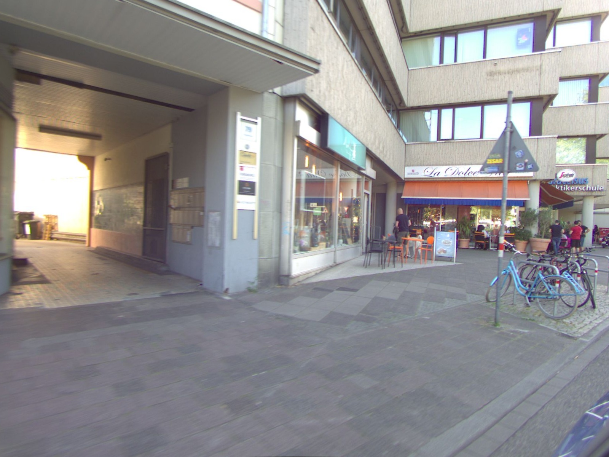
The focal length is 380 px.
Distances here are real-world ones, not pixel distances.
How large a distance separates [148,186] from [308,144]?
4571 millimetres

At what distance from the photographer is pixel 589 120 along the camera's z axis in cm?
2549

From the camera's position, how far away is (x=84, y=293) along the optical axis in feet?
19.9

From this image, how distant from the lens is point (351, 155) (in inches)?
401

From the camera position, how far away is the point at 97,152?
14.5m

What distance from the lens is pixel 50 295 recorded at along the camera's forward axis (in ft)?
18.9

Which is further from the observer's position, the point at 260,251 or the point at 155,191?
the point at 155,191

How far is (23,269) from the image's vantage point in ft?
27.2

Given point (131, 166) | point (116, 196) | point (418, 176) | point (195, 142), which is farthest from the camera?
point (418, 176)

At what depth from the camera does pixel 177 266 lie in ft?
28.9

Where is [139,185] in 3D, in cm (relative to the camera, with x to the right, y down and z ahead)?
(-487, -122, 1099)

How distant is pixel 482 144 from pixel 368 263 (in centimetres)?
1219

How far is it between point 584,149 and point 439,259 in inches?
810

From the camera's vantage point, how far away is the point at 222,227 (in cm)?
665

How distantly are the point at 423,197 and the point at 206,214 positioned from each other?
15023 millimetres

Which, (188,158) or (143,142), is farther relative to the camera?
(143,142)

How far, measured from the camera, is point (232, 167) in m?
6.61

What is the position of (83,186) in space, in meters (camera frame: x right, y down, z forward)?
(-9.96, -1.84, 16.79)

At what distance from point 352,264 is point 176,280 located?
4.74m

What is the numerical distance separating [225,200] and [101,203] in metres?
9.97

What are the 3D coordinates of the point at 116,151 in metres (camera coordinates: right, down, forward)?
(-6.51, -2.57, 12.92)

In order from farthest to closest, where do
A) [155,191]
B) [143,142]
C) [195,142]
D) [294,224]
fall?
1. [143,142]
2. [155,191]
3. [294,224]
4. [195,142]

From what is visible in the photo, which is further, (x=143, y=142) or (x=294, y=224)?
(x=143, y=142)
